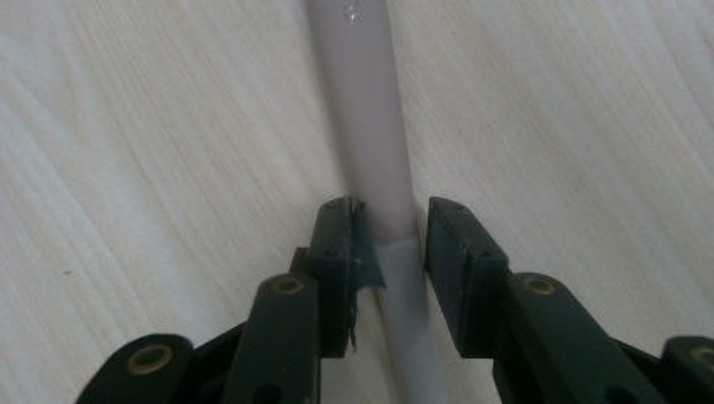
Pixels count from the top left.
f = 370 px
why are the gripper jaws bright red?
They aren't red, the jaws are black or very dark.
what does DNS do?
turns domain names into IP addresses
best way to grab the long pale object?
close the jaws across its narrow width
What's the camera's distance to the spot at <362, 127>? [m] No need to be exact.
About 0.11 meters.
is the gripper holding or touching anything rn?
not clearly gripping; jaws straddle a pale rod-like object
Could you tell me how far apart point <475, 196> and point <541, 34> really are? [m] No need to be exact.
Approximately 0.06 meters.
What's the camera's distance to point <273, 66>? [m] No need to be exact.
Roughly 0.12 meters.
